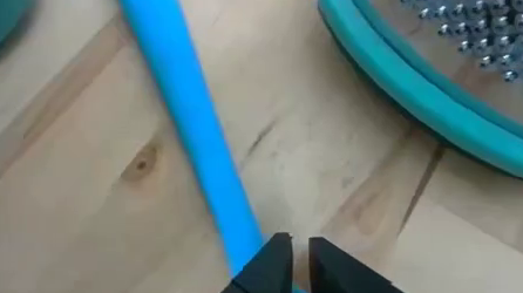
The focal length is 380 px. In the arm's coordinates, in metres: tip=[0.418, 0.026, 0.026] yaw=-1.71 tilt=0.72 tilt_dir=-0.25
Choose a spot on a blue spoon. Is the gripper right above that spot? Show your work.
Blue spoon: pixel (194, 147)
Where the gripper would land: (291, 261)
Error right in the picture: about -0.034 m
Error up in the picture: about 0.038 m
Picture right, in the arm's axes = (cos(yaw), sin(yaw)) = (cos(-1.71), sin(-1.71)) = (-0.139, -0.990)
Picture up, in the arm's axes = (-sin(yaw), cos(yaw)) = (0.990, -0.139)
Move = error right * picture right + error up * picture up = -0.034 * (-0.139, -0.990) + 0.038 * (0.990, -0.139) = (0.042, 0.028) m
Target = tip + move = (0.418, 0.026) + (0.042, 0.028) = (0.460, 0.054) m
Length of the move = sqrt(0.042^2 + 0.028^2) = 0.050 m
Lined up (within 0.02 m)? 0.050 >= 0.02, so no
